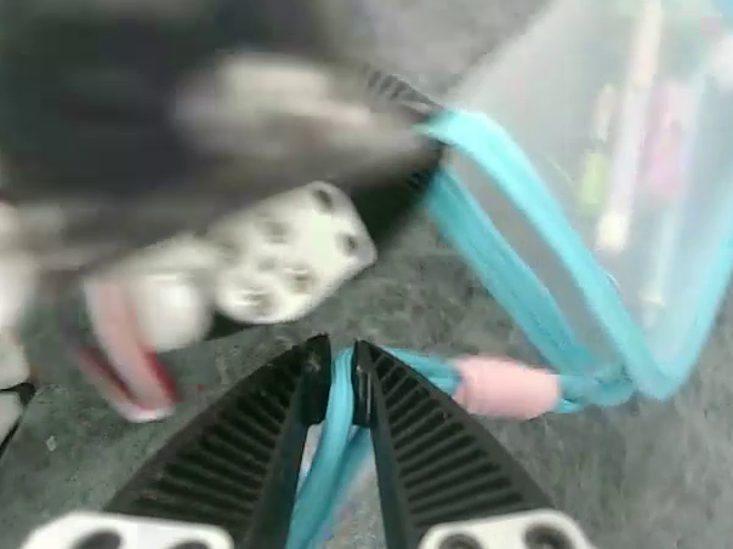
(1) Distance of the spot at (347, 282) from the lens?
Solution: 9.4 in.
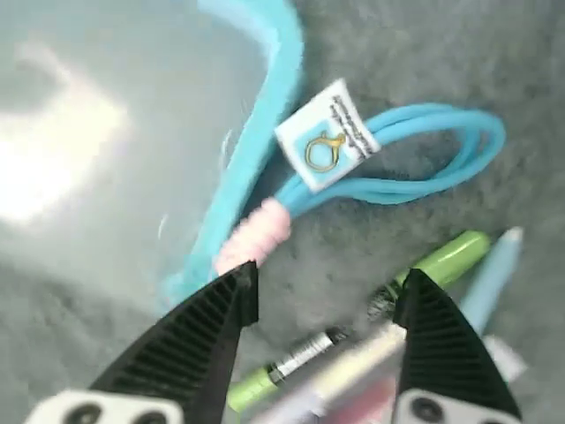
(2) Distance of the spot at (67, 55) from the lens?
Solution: 6.1 in.
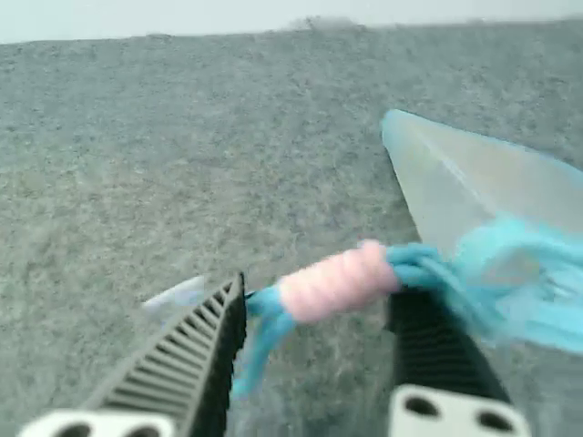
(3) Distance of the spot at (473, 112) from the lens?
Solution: 11.4 in.
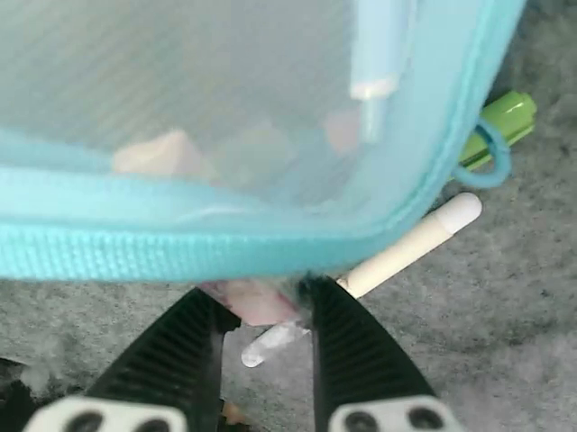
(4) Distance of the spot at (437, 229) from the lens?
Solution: 6.3 in.
